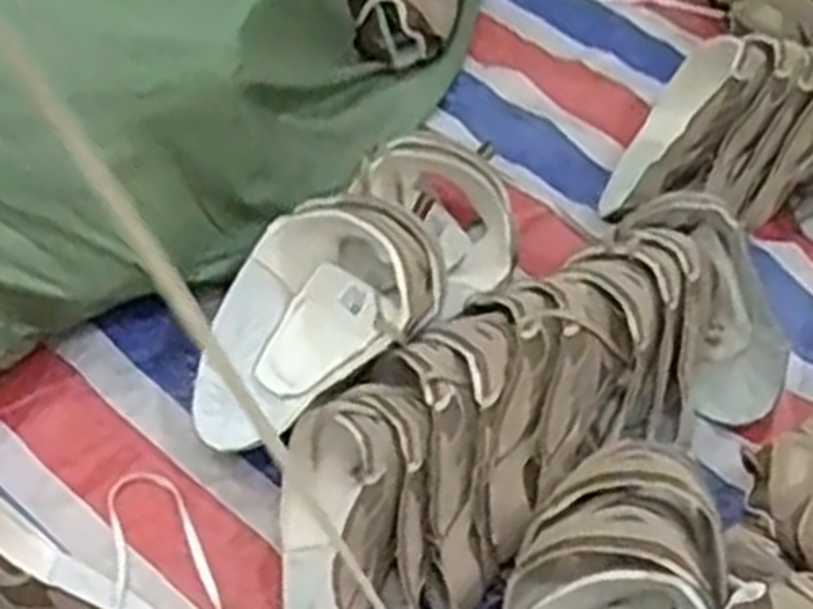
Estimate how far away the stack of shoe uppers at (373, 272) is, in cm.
98.6
